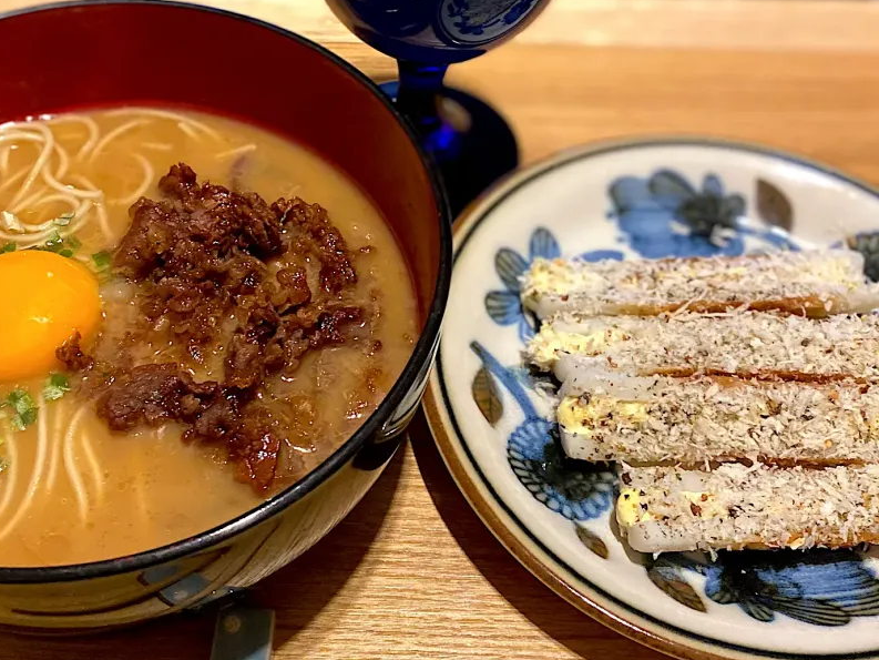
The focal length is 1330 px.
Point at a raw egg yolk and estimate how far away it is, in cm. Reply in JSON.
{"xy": [13, 315], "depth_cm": 32.7}
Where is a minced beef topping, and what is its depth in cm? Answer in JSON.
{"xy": [222, 316], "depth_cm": 33.4}
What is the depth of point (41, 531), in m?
0.299
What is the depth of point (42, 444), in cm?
31.2
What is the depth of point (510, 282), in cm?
37.0
